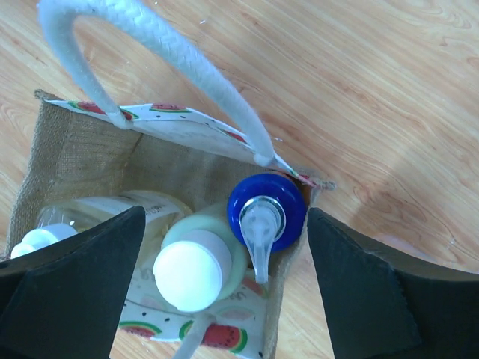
Operator: Fingertips to the white loop handle at <129, 15>, what's the distance? (in mm) Roughly is fine.
Robot: 97
Operator: how far left-right is the canvas bag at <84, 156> relative to the hand
(in mm) Roughly is fine.
Robot: left 130
